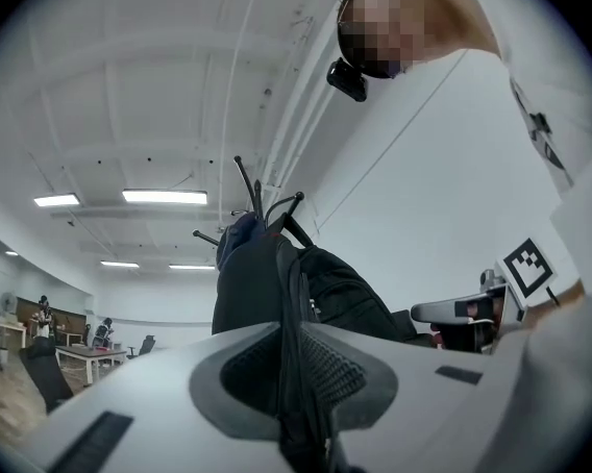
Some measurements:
what is distance between the point at x=365, y=188 and the point at x=180, y=287
(Unit: m) Digits only. Answer: 5.50
Compute the depth of the point at x=175, y=309 in camera coordinates. (Unit: m) Digits only. Answer: 3.78
How far back from the lens is the point at x=156, y=135 (m)? Digits only. Answer: 1.60
Give me the direct distance from the point at x=175, y=309 to the point at x=205, y=189. (Unit: m) Digits only. Answer: 3.95
From the camera, how far is the point at x=180, y=287 (m)? Digits only. Answer: 4.13
What is the depth value of the point at x=224, y=125 (m)? Digits only. Answer: 1.31
